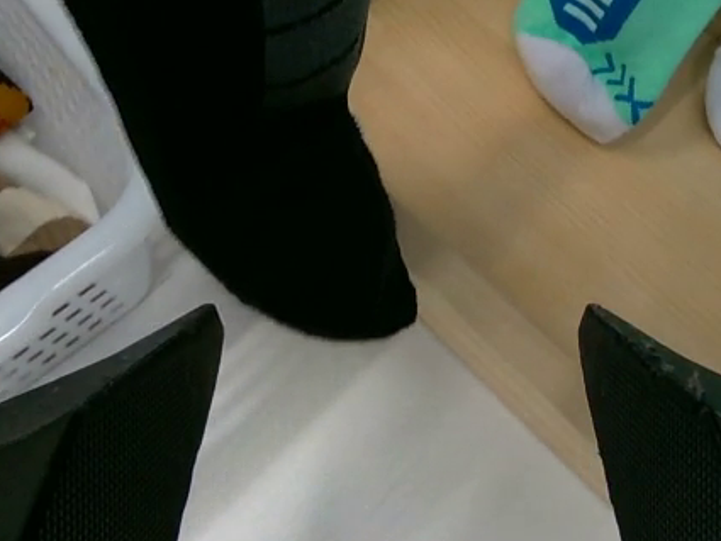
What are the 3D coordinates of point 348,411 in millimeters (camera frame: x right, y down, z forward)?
(-4, 57, 275)

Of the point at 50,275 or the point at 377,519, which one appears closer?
the point at 50,275

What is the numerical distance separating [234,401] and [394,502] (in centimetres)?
7.6

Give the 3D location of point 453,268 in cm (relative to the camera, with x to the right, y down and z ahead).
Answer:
(3.4, -0.1, 24.0)

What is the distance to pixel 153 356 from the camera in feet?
0.376

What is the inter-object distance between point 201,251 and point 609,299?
0.207 metres

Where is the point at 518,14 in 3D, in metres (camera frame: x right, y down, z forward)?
(0.077, -0.125, 0.313)

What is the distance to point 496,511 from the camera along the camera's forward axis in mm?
256

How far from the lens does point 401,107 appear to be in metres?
0.324

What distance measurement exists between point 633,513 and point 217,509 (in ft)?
0.616

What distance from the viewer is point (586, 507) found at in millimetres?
253

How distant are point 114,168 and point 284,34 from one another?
7.39 inches

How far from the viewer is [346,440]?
27.1cm

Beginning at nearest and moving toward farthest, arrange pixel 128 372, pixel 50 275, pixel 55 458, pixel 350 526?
pixel 55 458, pixel 128 372, pixel 50 275, pixel 350 526

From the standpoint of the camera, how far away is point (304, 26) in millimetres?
98

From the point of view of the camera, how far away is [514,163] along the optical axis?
0.308 meters

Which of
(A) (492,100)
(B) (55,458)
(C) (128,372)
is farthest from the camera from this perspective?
(A) (492,100)

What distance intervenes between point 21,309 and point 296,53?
0.421 ft

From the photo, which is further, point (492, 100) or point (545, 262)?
point (492, 100)

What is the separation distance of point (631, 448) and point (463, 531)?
0.154 m

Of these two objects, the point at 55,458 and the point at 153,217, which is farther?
the point at 153,217

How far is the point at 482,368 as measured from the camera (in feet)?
0.843

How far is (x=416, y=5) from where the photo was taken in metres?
0.349
